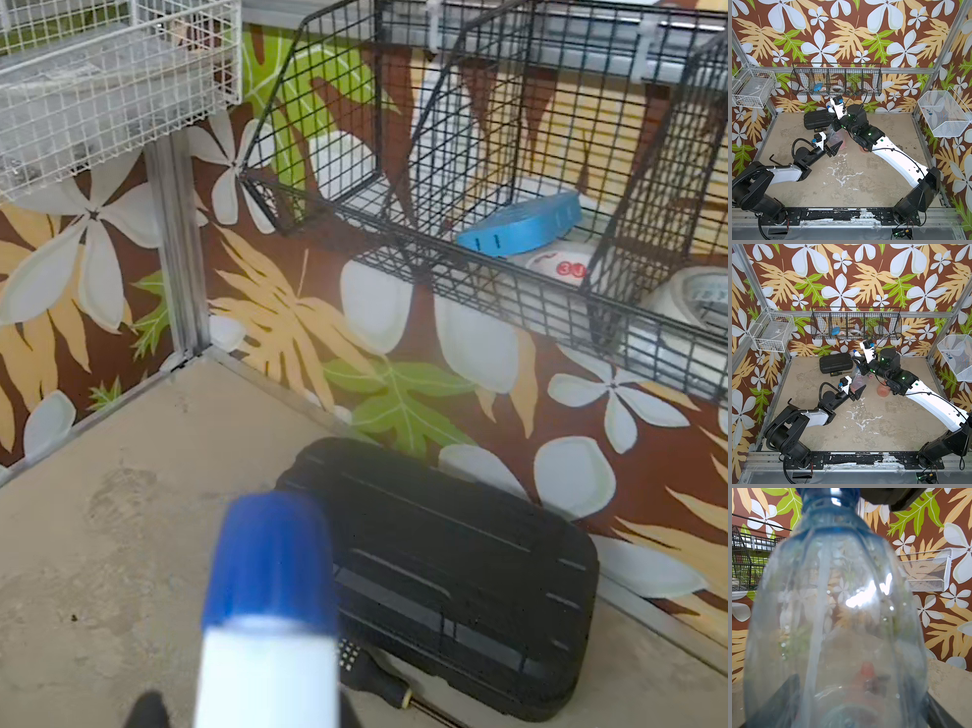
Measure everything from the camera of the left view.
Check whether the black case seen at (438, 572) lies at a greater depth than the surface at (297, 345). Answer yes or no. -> no
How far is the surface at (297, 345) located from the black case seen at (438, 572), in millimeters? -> 320 millimeters
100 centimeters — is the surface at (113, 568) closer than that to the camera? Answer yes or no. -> yes
